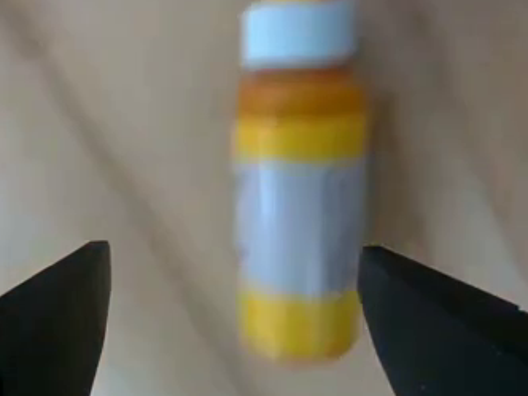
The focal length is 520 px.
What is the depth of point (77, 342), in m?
0.09
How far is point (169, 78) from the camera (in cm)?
16.3
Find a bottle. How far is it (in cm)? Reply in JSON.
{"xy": [302, 99], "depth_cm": 12.2}
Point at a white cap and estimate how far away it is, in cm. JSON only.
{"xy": [299, 34], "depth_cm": 12.1}
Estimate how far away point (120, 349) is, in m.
0.20
